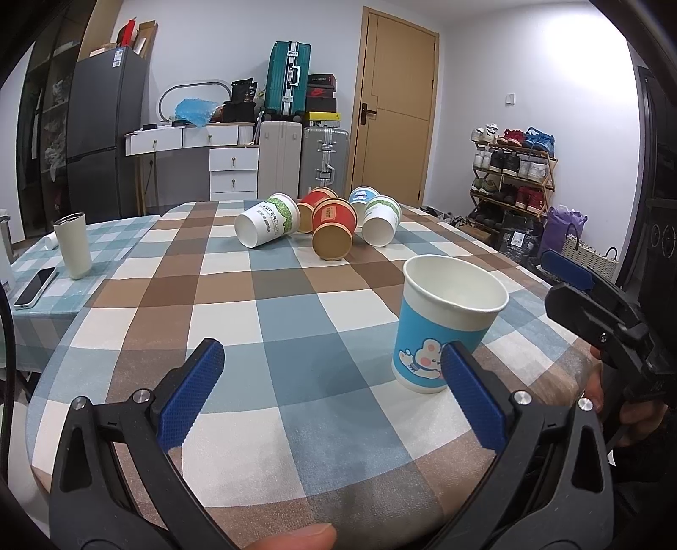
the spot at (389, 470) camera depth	11 centimetres.
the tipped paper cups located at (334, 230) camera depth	33 centimetres.
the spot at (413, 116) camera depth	235 centimetres.
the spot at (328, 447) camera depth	13 centimetres.
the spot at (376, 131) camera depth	230 centimetres.
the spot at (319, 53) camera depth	177 centimetres.
